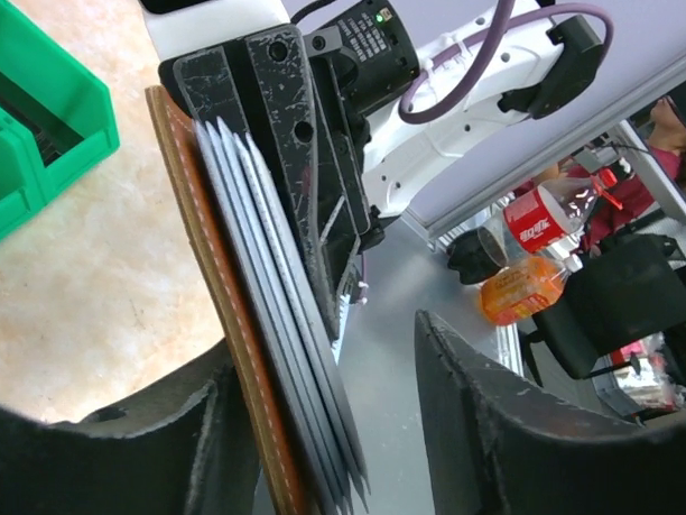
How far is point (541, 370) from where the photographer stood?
9.714 ft

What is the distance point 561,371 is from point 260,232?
11.624ft

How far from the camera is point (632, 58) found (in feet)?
2.480

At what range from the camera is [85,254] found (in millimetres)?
457

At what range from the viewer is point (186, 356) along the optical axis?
1.574 feet

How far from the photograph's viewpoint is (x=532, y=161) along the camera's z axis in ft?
2.879

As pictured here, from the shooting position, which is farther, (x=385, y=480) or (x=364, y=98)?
(x=385, y=480)

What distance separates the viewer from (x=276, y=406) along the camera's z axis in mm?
94

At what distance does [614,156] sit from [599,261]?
187.2 cm

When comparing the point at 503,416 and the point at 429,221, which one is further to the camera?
the point at 429,221

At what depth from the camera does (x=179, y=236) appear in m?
0.548

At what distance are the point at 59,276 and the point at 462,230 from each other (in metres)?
0.825

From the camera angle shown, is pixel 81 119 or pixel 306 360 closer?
pixel 306 360

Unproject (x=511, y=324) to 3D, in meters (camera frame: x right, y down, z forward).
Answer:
(0.373, 0.149, 1.069)

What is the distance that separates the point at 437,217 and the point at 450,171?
10.8 centimetres

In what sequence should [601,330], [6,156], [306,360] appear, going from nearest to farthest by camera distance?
[306,360]
[6,156]
[601,330]

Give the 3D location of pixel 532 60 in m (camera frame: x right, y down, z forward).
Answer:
(0.146, -0.152, 0.371)

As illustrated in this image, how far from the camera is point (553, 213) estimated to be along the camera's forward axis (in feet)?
2.787

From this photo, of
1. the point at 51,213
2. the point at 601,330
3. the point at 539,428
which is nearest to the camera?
the point at 539,428

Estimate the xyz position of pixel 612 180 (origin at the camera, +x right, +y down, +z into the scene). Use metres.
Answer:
(0.456, -0.131, 0.814)

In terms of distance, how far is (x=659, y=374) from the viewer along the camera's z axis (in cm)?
362.5

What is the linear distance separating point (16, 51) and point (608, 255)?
2860 millimetres

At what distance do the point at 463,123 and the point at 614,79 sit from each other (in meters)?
0.470
